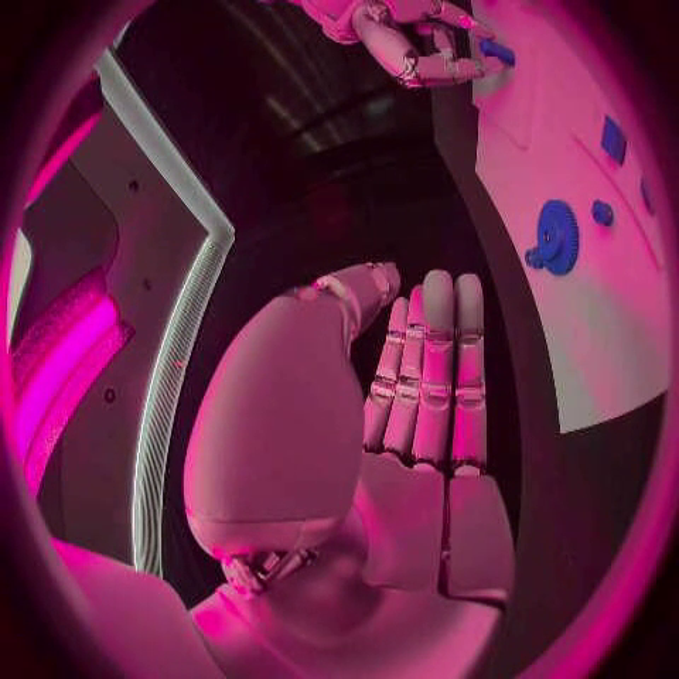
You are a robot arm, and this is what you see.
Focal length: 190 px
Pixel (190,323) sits 1.3 meters from the camera.
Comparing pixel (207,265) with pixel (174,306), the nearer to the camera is pixel (174,306).
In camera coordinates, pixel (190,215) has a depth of 1.3 meters.
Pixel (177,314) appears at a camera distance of 1.2 meters.
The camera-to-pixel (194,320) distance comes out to 1.3 meters.
